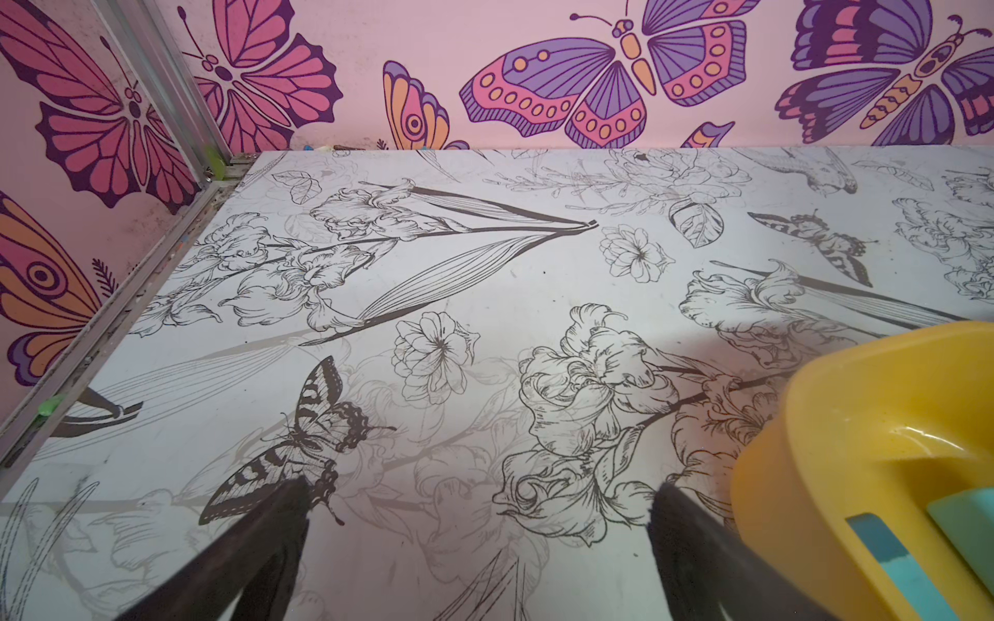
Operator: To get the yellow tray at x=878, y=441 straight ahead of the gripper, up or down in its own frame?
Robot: down
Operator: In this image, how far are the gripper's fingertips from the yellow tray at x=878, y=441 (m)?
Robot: 0.222 m
